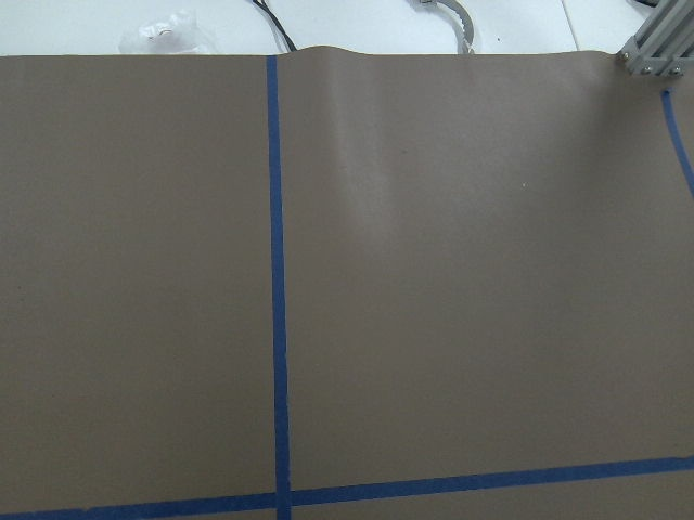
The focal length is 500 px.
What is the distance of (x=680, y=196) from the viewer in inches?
18.55

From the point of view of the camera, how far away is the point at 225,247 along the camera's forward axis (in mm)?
419

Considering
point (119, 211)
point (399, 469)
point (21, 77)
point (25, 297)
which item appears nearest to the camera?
point (399, 469)

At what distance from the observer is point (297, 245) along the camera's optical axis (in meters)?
0.425

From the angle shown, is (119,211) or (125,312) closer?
(125,312)

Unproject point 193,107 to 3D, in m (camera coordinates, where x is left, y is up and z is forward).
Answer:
(0.142, 0.143, 0.466)

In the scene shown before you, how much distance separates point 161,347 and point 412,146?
0.280 meters

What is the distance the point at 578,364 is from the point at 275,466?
9.85 inches

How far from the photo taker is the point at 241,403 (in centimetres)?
37.5

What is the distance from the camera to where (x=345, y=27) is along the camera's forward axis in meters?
0.660

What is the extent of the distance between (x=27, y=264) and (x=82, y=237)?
46mm

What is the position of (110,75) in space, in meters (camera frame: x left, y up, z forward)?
(0.223, 0.176, 0.472)

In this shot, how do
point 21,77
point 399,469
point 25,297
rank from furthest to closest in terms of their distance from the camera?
point 21,77 → point 25,297 → point 399,469

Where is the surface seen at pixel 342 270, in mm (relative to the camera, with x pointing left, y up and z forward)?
(4, -7, 420)

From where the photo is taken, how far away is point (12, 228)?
0.411 meters

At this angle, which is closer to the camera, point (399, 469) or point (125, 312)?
point (399, 469)

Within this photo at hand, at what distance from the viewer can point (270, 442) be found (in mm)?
367

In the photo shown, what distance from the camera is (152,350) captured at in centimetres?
38.4

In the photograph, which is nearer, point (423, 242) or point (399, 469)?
point (399, 469)

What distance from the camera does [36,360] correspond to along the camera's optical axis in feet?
1.231

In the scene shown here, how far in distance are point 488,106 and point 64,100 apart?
39.8cm

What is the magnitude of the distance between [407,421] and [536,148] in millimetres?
283

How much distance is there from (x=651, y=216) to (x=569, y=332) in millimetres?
146
